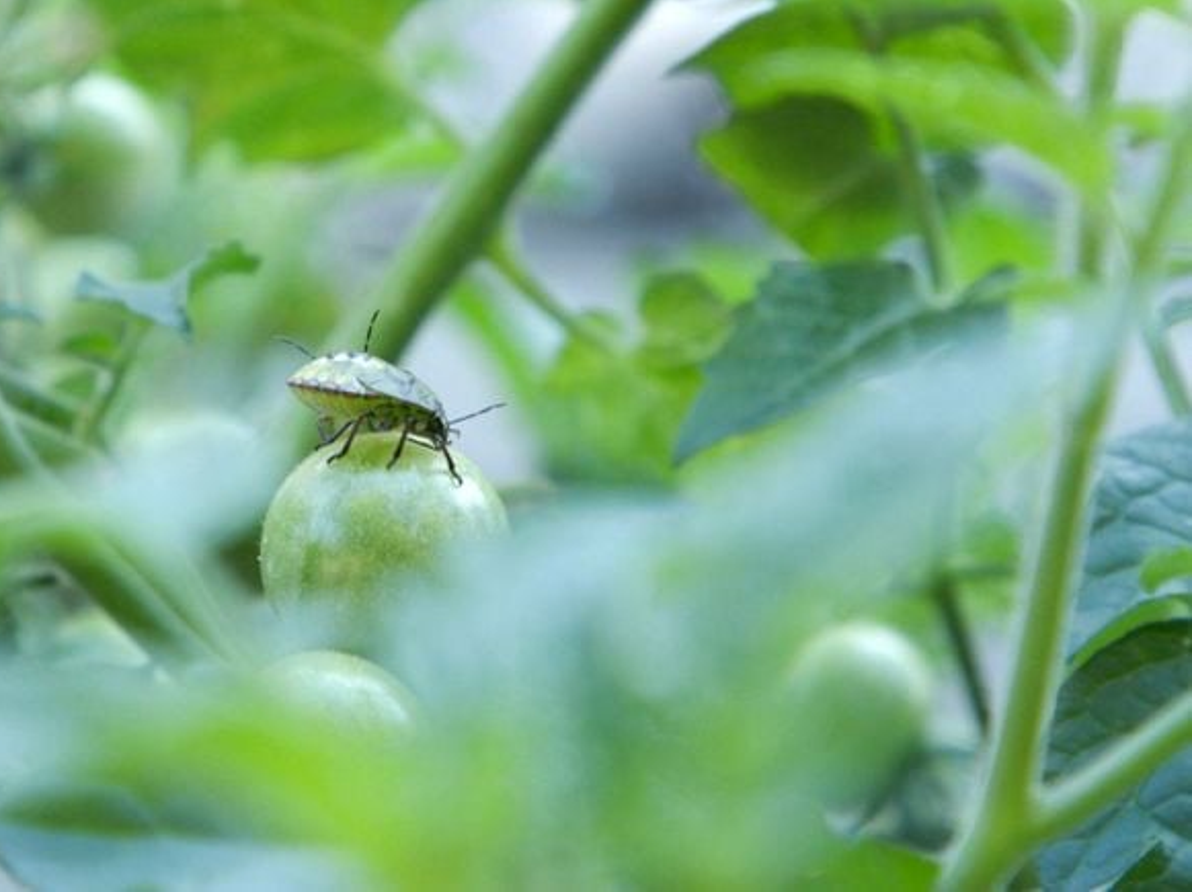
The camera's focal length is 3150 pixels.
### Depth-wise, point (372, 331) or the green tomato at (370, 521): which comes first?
The green tomato at (370, 521).

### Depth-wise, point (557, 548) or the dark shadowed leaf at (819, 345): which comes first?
Point (557, 548).

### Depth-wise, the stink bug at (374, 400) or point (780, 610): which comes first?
Point (780, 610).

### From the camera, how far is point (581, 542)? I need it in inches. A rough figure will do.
7in.

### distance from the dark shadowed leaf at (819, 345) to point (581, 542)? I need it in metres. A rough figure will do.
0.12m.

